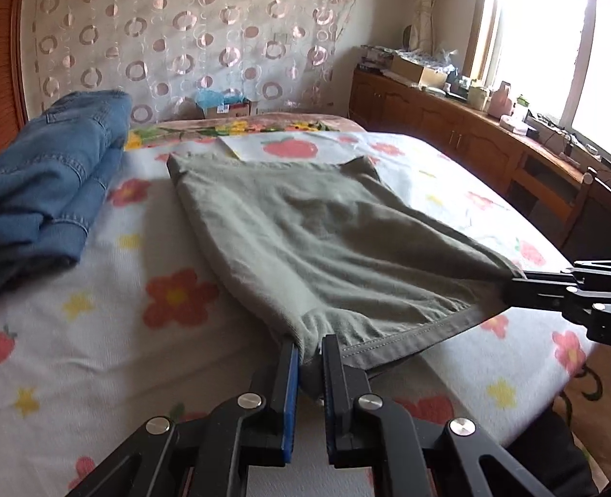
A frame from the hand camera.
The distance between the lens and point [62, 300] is 16.3 centimetres.
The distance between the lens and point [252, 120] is 126.1 centimetres.
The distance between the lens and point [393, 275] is 16.4 centimetres.
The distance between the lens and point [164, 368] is 14.2 centimetres.
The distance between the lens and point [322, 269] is 16.6 centimetres.
